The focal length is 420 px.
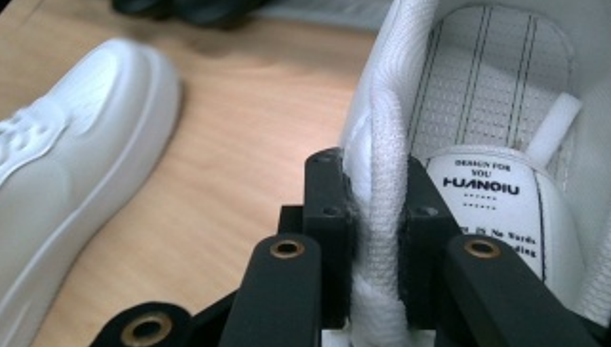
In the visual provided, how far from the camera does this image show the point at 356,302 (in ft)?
0.281

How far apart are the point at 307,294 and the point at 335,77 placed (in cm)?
24.1

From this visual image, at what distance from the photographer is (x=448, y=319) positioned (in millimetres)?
73

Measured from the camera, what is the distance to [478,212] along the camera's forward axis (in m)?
0.121

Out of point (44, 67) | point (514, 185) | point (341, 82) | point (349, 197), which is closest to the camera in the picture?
point (349, 197)

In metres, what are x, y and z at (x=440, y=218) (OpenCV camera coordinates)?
(0.026, 0.008, 0.077)

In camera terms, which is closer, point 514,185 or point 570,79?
point 514,185

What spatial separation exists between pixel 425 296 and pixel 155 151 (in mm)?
277

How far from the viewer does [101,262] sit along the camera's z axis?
1.000 feet

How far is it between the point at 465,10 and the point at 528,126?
0.056 metres

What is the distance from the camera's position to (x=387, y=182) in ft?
0.293

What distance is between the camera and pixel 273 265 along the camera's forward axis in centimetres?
6.8

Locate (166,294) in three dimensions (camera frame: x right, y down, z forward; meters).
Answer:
(-0.088, 0.077, 0.270)

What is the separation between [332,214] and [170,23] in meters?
0.370

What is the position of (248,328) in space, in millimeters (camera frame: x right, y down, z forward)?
(-7, 20, 55)

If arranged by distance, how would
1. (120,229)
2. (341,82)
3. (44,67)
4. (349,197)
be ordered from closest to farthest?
1. (349,197)
2. (341,82)
3. (120,229)
4. (44,67)

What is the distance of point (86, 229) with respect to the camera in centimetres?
30.7

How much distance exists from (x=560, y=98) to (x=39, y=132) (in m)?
0.297

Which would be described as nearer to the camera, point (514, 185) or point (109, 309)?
point (514, 185)

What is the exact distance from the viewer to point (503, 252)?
69 mm

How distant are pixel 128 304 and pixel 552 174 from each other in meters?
0.260

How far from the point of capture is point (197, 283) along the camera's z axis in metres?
0.264
